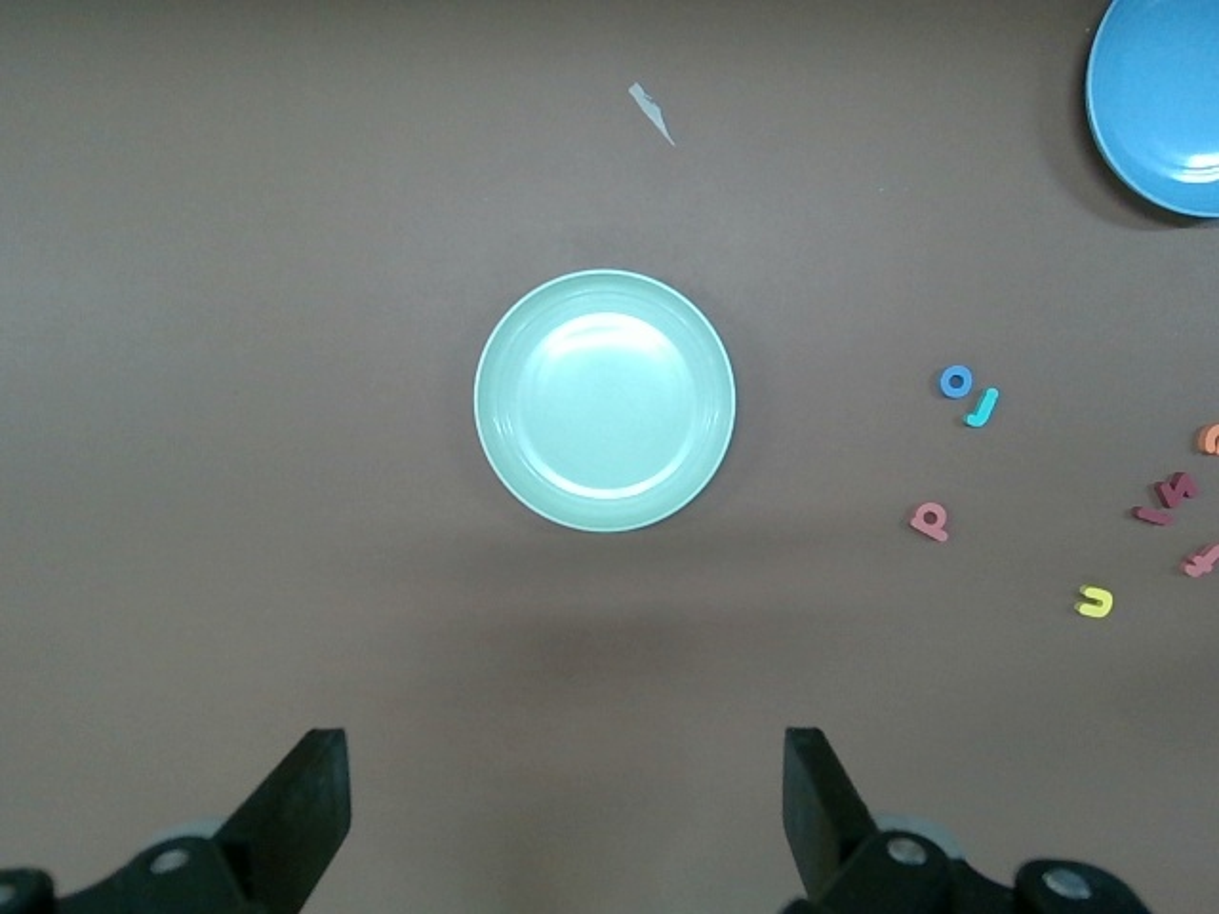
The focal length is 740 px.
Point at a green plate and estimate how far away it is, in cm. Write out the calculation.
Pixel: (604, 400)
Endpoints: (591, 270), (617, 532)
Apparent span = √((617 − 591)² + (532 − 270)²) = 263 px
True span ≈ 19.9 cm
Distance from the camera = focal length × true span / apparent span = 740 × 19.9 / 263 = 56.0 cm
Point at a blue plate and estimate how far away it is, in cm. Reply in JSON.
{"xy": [1162, 96], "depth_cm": 54.4}
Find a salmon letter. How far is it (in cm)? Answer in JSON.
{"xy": [930, 520], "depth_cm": 58.7}
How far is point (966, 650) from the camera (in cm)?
59.9
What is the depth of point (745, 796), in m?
0.617
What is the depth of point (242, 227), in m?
0.572
